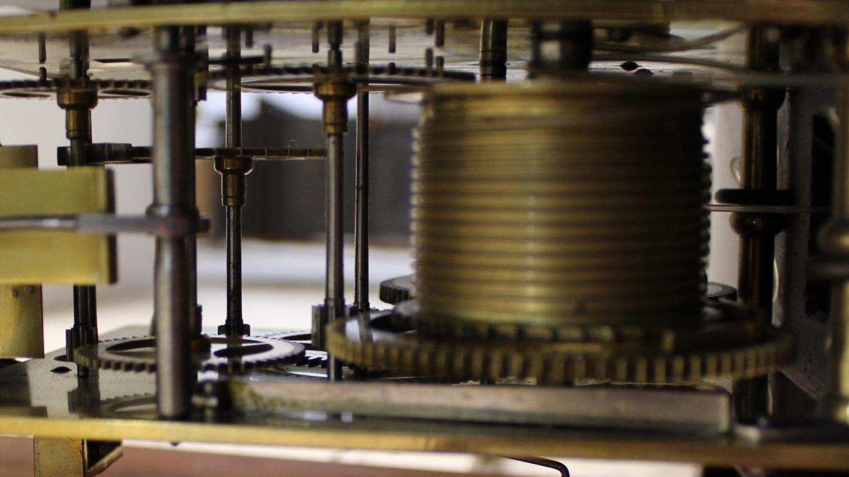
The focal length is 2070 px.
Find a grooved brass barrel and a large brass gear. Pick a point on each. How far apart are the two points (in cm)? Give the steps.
Grooved brass barrel: at (561, 206), depth: about 32.4 cm
Large brass gear: at (568, 357), depth: about 31.9 cm
Difference in the image plane: about 2.4 cm
Depth difference = 32.4 - 31.9 = 0.5 cm
Distance = sqrt(difference in the image plane^2 + depth difference^2) = sqrt(2.4^2 + 0.5^2) = 2.5 cm
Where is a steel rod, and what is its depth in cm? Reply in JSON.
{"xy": [172, 204], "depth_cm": 32.7}
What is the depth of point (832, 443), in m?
0.315
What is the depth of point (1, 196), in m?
0.342
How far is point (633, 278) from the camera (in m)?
0.328
